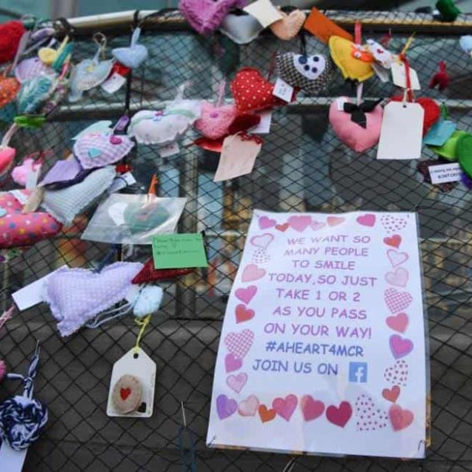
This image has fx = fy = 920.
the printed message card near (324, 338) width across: 24.2 cm.
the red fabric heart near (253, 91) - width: 8.0 cm.
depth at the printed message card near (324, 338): 109.1 cm.
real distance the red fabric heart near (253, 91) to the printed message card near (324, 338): 40.2 cm.
